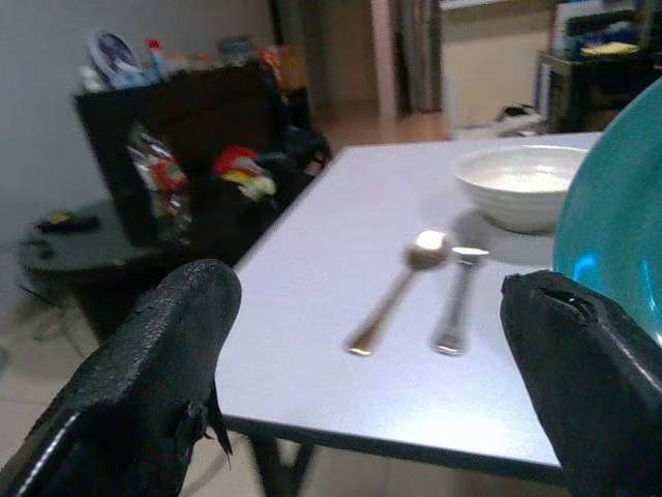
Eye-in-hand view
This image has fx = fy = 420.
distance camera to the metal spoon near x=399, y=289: 38.1 centimeters
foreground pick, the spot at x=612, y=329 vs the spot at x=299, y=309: The spot at x=612, y=329
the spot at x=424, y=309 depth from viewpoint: 35.2 centimeters
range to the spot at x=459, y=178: 42.9 centimeters
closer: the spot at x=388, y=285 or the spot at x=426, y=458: The spot at x=426, y=458
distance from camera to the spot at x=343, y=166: 74.5 centimeters
